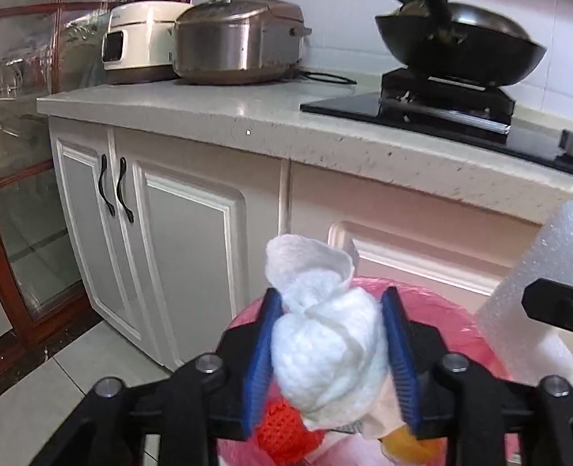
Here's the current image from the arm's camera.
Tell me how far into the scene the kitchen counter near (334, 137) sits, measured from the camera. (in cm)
Around 32.3 cm.

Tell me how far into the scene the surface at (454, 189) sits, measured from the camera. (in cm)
Around 28.0 cm.

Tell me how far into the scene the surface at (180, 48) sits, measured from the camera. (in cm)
Around 66.0 cm.

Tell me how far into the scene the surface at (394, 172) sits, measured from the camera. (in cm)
Around 30.4 cm.

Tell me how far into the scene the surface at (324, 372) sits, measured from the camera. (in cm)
Around 9.1 cm.

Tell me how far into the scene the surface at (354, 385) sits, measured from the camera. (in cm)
Around 9.6 cm.

